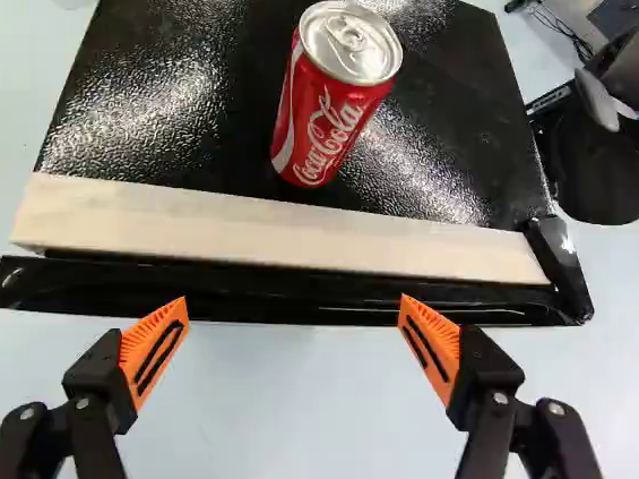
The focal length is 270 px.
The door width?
No door in this image.
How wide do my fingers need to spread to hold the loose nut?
Not in frame.
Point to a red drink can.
(330, 102)
